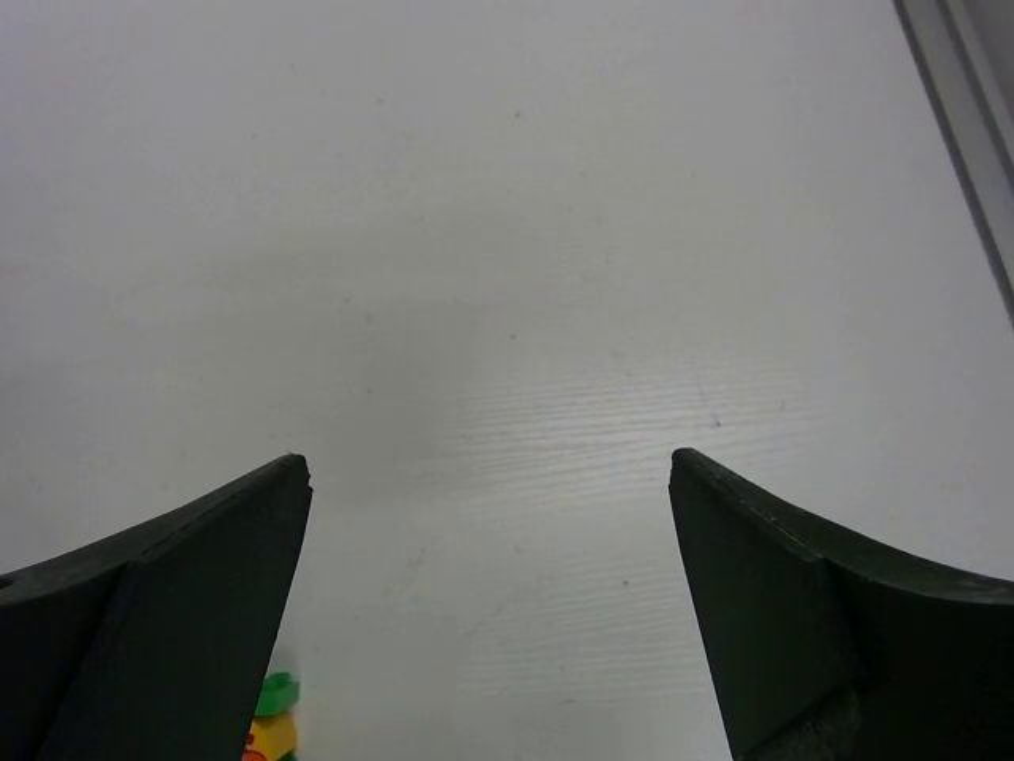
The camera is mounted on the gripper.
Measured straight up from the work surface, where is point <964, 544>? 0.000 m
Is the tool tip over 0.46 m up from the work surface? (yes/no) no
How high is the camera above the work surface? 0.337 m
